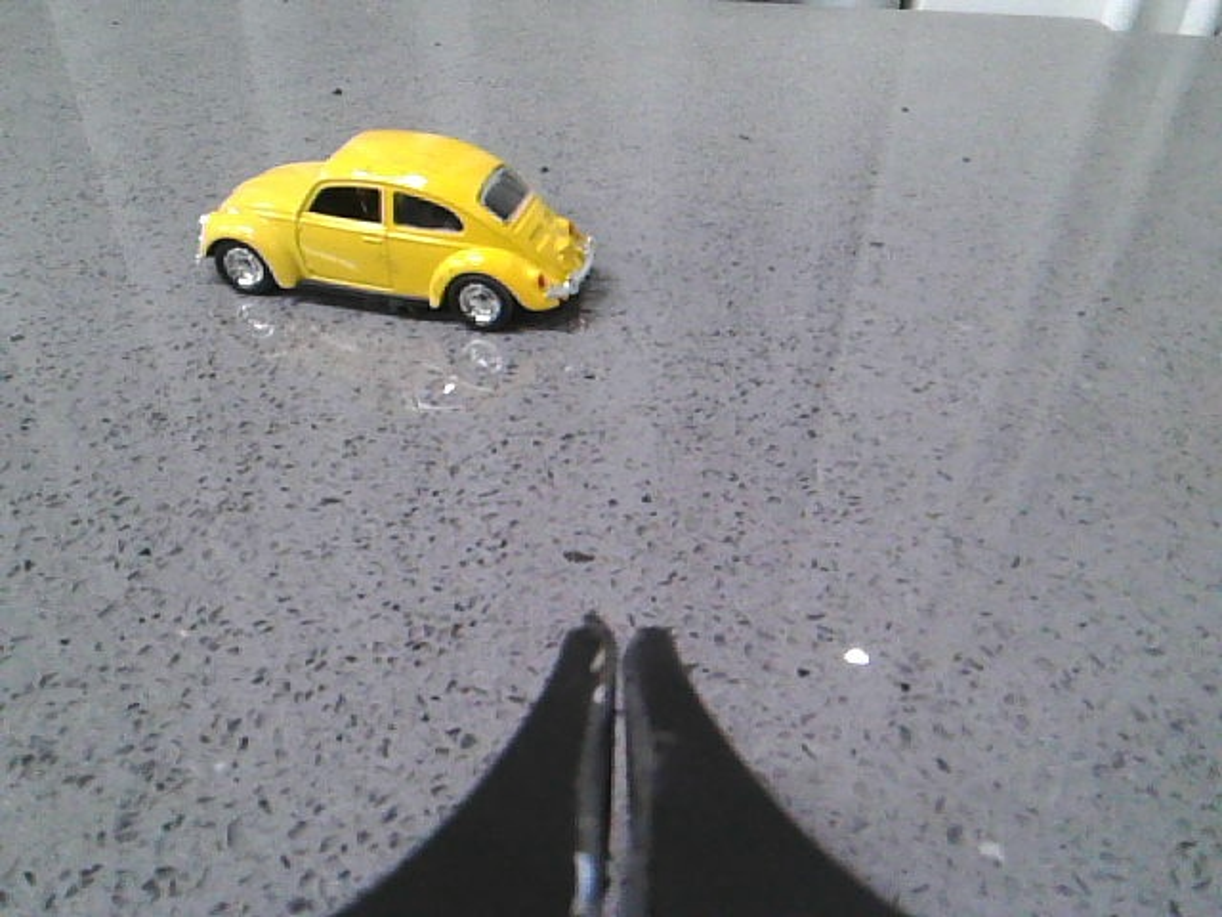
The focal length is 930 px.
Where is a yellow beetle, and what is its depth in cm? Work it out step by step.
Pixel: (413, 214)
Edge pixels: (227, 196), (591, 251)
Size in pixels = sqrt((591 - 227)^2 + (251 - 196)^2) = 368 px
Actual size: about 10.3 cm
Depth = focal length * actual size / size in pixels = 930 * 10.3 / 368 = 26.0 cm
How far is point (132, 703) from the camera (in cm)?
15.9
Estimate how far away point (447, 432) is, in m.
0.222
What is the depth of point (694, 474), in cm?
21.4
